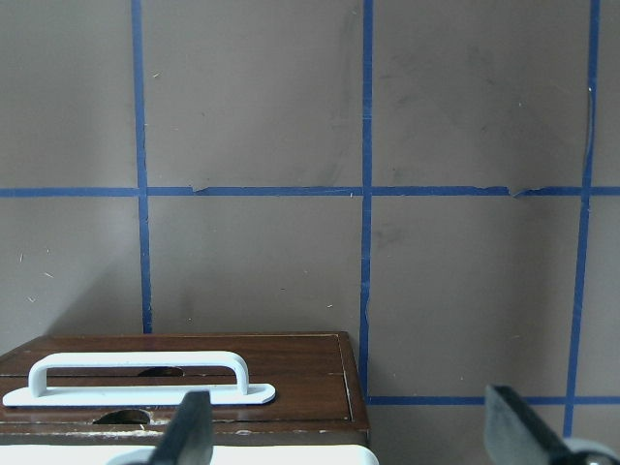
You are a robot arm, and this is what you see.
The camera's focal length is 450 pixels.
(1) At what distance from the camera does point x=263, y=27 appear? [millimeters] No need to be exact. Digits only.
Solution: 466
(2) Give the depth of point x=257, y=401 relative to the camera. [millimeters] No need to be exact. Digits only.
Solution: 333
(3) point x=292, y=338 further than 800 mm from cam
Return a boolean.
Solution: False
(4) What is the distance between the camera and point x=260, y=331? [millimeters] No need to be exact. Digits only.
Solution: 503
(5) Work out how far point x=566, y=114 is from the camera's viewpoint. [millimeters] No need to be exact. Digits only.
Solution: 474
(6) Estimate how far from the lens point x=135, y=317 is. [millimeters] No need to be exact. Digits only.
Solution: 503
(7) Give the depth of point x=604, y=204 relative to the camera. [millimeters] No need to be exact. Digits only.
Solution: 485
